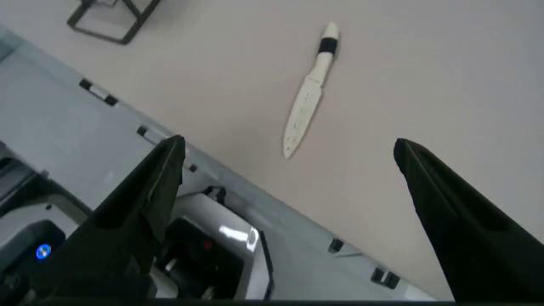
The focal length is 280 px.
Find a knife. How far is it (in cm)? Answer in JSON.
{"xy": [308, 96], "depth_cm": 33.2}
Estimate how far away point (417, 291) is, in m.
0.263
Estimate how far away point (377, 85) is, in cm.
33.6
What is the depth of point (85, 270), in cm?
6.2
